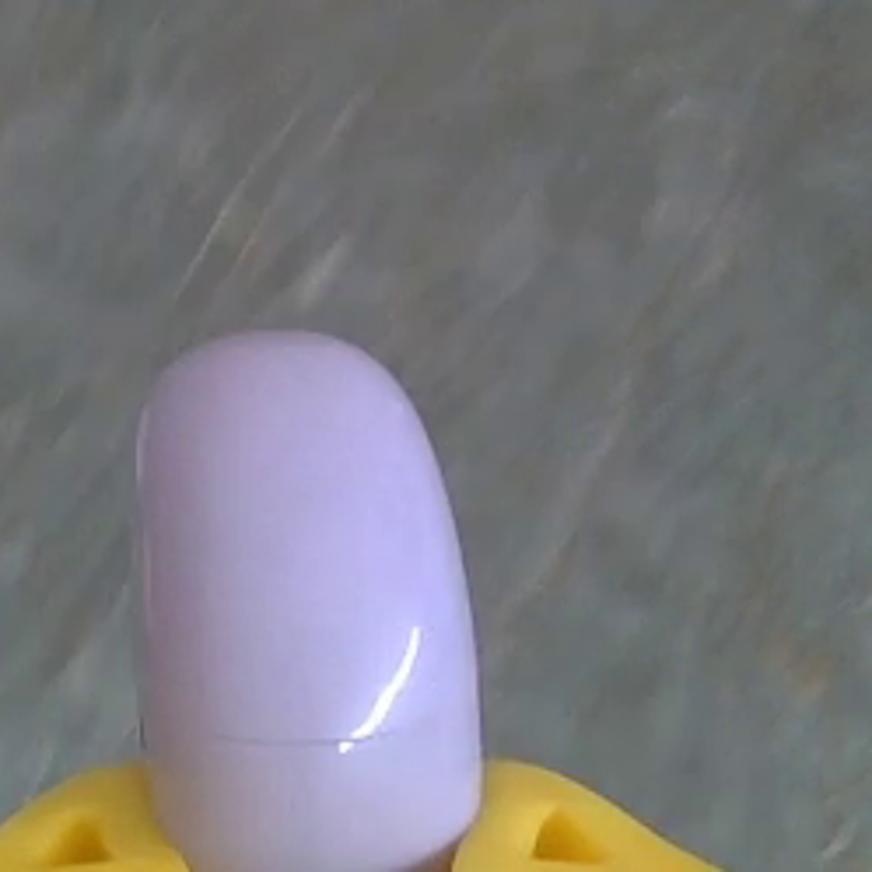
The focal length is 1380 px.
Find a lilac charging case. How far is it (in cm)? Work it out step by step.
Position in the image: (306, 646)
Opposite edges: (141, 703), (473, 681)
Size in pixels = sqrt((473 - 141)**2 + (703 - 681)**2) = 333 px
True size ~ 1.9 cm
Distance from the camera = focal length * true size / size in pixels = 1380 * 1.9 / 333 = 7.9 cm
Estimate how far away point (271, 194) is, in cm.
39.6
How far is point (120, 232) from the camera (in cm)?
36.9
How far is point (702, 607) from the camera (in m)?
0.350
